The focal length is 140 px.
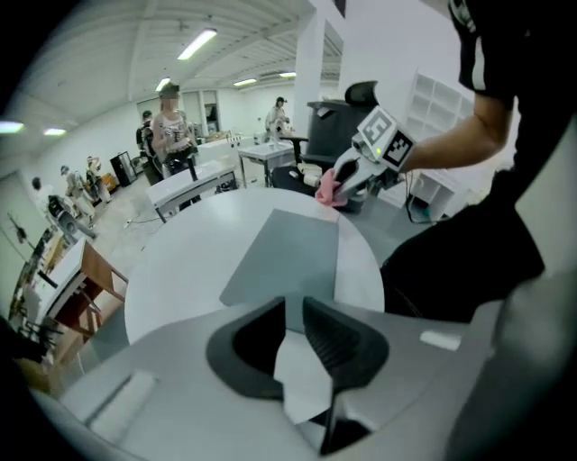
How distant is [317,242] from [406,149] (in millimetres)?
230

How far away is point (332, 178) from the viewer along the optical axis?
264 millimetres

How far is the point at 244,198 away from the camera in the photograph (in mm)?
369

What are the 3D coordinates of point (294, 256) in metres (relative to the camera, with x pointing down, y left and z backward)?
(0.048, -0.007, -0.231)

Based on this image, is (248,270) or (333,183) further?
(333,183)

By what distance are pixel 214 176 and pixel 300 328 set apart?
3.731 ft

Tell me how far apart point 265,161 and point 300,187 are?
731 mm

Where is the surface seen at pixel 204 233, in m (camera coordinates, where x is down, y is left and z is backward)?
(0.012, 0.188, -0.266)

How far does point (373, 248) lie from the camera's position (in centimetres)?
122.5

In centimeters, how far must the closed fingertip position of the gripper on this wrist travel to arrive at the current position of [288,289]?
8.9

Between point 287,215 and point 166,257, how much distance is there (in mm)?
273

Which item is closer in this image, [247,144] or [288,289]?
[288,289]

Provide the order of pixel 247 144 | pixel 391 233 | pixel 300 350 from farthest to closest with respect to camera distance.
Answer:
pixel 247 144
pixel 391 233
pixel 300 350

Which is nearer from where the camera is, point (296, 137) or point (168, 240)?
point (168, 240)

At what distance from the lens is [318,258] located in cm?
23.0

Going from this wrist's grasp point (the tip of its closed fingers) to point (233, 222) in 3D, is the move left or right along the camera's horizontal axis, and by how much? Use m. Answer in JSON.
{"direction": "left", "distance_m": 0.137}

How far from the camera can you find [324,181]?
0.261 meters

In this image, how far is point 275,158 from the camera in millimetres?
1439

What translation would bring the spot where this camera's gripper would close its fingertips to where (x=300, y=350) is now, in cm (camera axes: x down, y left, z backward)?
(10.2, -0.5, -2.7)

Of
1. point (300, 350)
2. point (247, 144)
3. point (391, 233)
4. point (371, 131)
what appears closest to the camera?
point (300, 350)

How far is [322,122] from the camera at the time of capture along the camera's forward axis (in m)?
1.064

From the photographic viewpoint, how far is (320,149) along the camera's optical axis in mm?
1214

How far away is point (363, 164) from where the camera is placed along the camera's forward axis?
23.0 centimetres

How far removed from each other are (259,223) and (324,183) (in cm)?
16.4

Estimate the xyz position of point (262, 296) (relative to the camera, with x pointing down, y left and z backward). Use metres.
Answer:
(0.098, 0.040, -0.180)

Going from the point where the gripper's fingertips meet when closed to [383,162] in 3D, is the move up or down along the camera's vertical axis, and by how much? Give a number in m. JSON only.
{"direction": "up", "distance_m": 0.163}

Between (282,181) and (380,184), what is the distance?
796 millimetres
